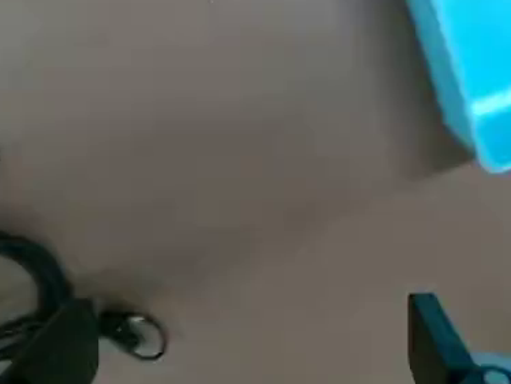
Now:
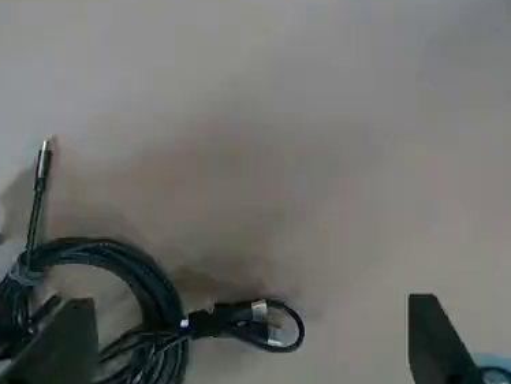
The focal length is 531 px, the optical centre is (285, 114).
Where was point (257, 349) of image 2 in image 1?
[125, 354]
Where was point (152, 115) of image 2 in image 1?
[88, 151]
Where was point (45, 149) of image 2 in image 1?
out of view
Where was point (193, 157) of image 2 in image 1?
[112, 191]
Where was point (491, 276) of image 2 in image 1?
[319, 332]
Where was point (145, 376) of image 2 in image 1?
hidden
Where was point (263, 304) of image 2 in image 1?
[138, 318]
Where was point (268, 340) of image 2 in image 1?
[136, 349]
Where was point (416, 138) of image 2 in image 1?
[287, 218]
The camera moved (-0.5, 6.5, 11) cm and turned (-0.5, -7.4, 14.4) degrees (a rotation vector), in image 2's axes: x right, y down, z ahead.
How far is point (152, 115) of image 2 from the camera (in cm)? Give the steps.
In image 1: (88, 151)
Lens distortion: small
Without the rotation = (88, 151) rotated by (0.5, 7.4, -14.4) degrees = (176, 183)
Parallax in y = 183 - 115 = 68 px
Pixels from centre = 183 - 114 = 69 px
Depth = (focal length × move down - pixels from centre × move ahead) / parallax = (531 × 6.5 - 69 × 11) / 68 = (3451.5 - 759) / 68 = 2692.5 / 68 = 39.6 cm
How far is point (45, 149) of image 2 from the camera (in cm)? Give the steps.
In image 1: out of view, so can't triangulate
Depth by eye ≈ 39.7 cm
